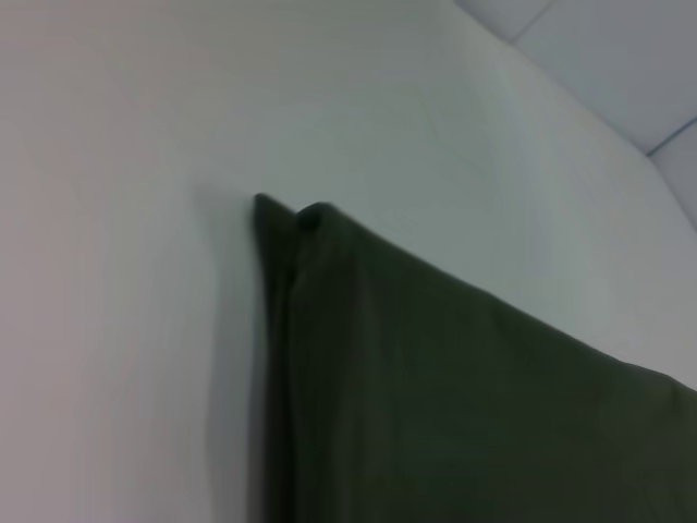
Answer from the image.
Of the point at <174, 386> and the point at <526, 227>, the one sitting further away is the point at <526, 227>.
Of the point at <517, 400> and the point at <293, 382>, the one sitting further away is the point at <517, 400>.
Of the point at <651, 62> and the point at <119, 112>, the one sitting further away is the point at <651, 62>.
The camera is separated from the point at <533, 86> by 87 cm.
distance from the point at <517, 400> to the point at <119, 112> is roughly 26 cm
The distance from the point at <526, 227> to the point at <174, 386> is 39 cm.
